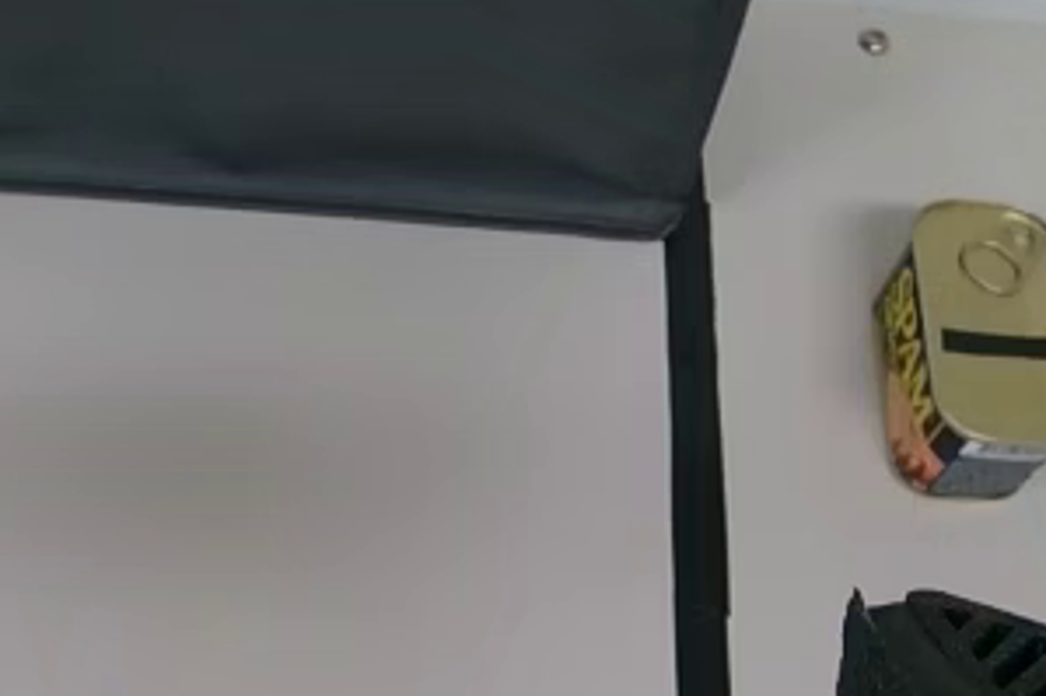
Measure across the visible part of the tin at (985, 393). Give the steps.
Actual size ≈ 10.8 cm
Edge pixels: (969, 206), (995, 495)
Size in pixels = sqrt((995 - 969)^2 + (495 - 206)^2) = 290 px
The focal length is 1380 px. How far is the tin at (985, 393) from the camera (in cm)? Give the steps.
Distance from the camera = focal length * actual size / size in pixels = 1380 * 10.8 / 290 = 51.4 cm
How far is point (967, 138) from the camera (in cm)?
57.5
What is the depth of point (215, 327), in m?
0.509
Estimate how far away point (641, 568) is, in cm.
48.0
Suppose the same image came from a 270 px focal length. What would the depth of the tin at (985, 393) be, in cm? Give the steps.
Distance from the camera = focal length * actual size / size in pixels = 270 * 10.8 / 290 = 10.1 cm
